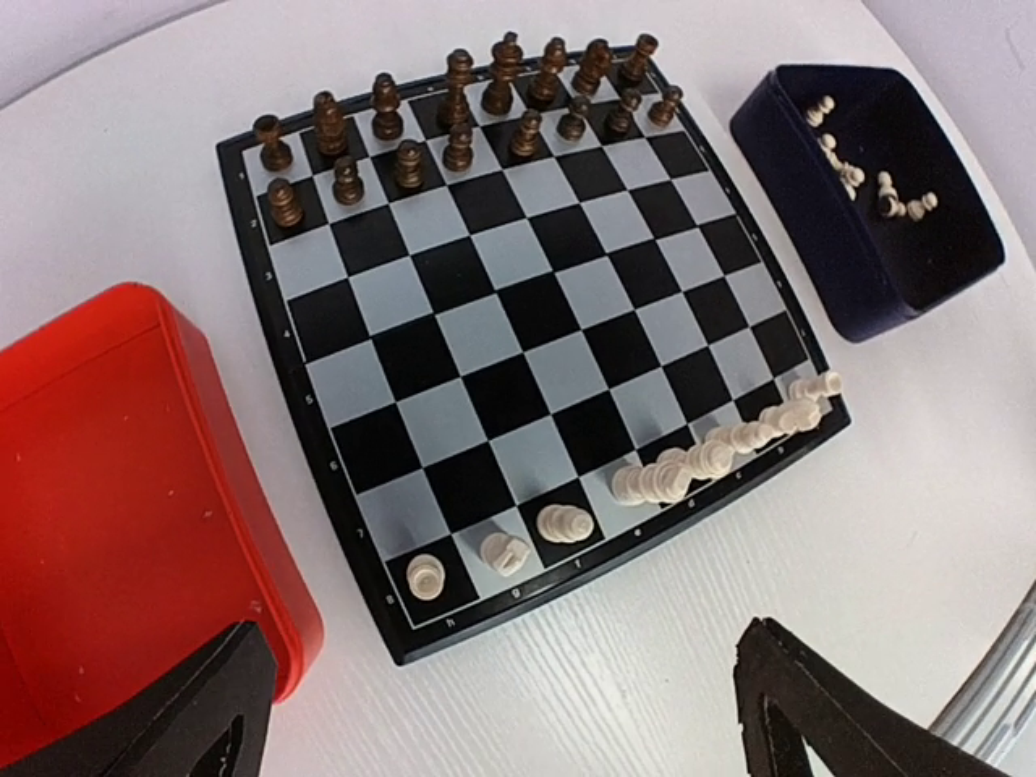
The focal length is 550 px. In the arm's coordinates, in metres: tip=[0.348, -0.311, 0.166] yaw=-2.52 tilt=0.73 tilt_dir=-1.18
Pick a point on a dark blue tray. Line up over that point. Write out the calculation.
Dark blue tray: pixel (879, 271)
Where the gripper would land: (444, 593)
Offset right in the picture: about 0.240 m
Offset up in the picture: about 0.156 m
Picture right, in the arm's axes = (cos(yaw), sin(yaw)) = (cos(-2.52), sin(-2.52)) = (-0.813, -0.582)
Picture up, in the arm's axes = (-sin(yaw), cos(yaw)) = (0.582, -0.813)
Move = offset right * picture right + offset up * picture up = 0.240 * (-0.813, -0.582) + 0.156 * (0.582, -0.813) = (-0.104, -0.267) m
Target = tip + move = (0.348, -0.311) + (-0.104, -0.267) = (0.244, -0.578) m
Length of the move = sqrt((-0.104)^2 + (-0.267)^2) = 0.287 m
Lined up already (within 0.02 m)? 0.287 >= 0.02, so no
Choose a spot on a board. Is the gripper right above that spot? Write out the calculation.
Board: pixel (502, 335)
Where the gripper would land: (444, 593)
Offset right in the picture: about 0.028 m
Offset up in the picture: about 0.114 m
Picture right, in the arm's axes = (cos(yaw), sin(yaw)) = (cos(-2.52), sin(-2.52)) = (-0.813, -0.582)
Picture up, in the arm's axes = (-sin(yaw), cos(yaw)) = (0.582, -0.813)
Move = offset right * picture right + offset up * picture up = 0.028 * (-0.813, -0.582) + 0.114 * (0.582, -0.813) = (0.044, -0.109) m
Target = tip + move = (0.348, -0.311) + (0.044, -0.109) = (0.392, -0.420) m
Length of the move = sqrt(0.044^2 + (-0.109)^2) = 0.118 m
Lined up (within 0.02 m)? 0.118 >= 0.02, so no
